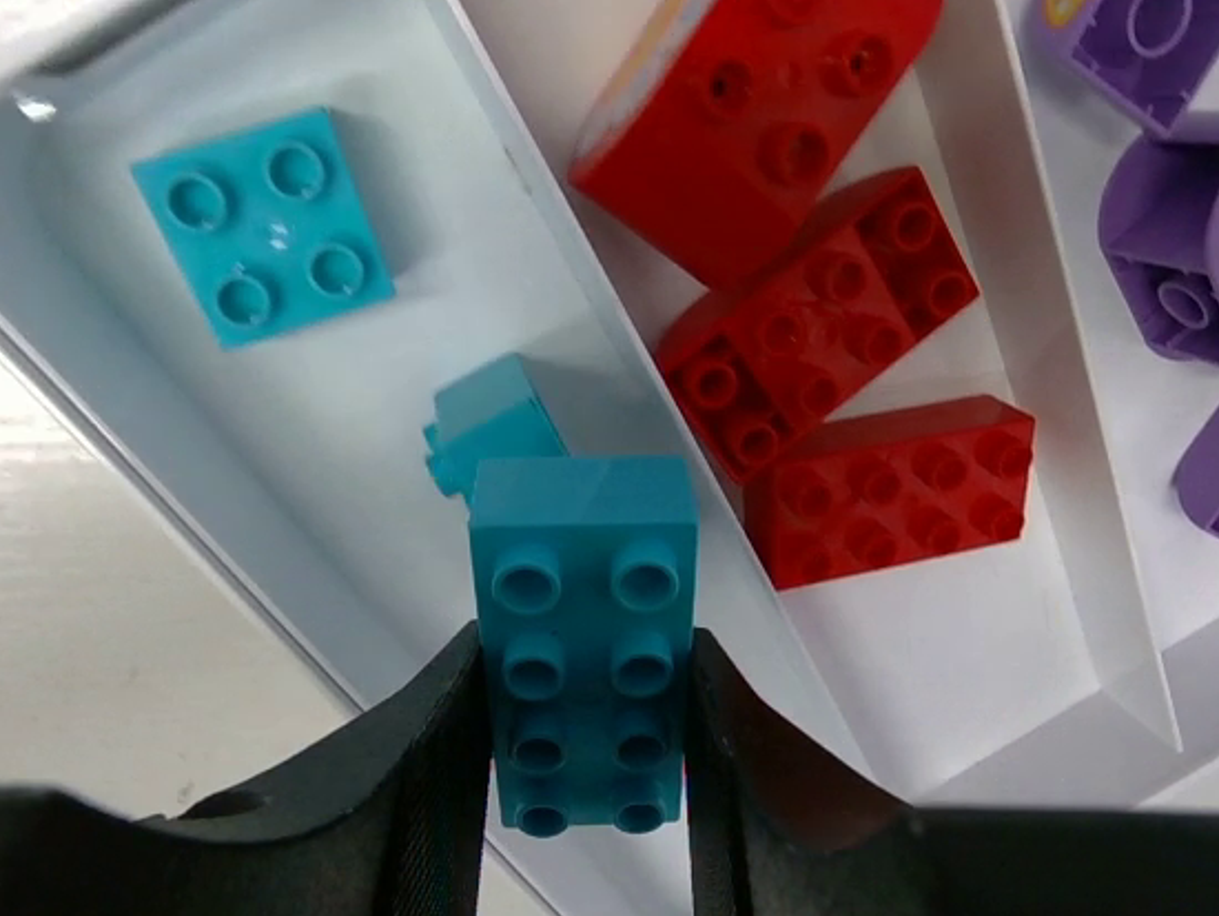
Set the gripper width for the teal square brick at (264, 220): how wide is it?
Answer: 1.2 in
For this image, determine the depth of the white tray.
Answer: 5.2 in
I need the width of the teal two-by-four brick at (586, 553).
Answer: 1.2 in
For this image, determine the depth of the teal square brick at (264, 220).
Answer: 5.4 in
How far away does the teal two-by-four brick at (586, 553) sit from the point where this was shot?
Answer: 4.8 in
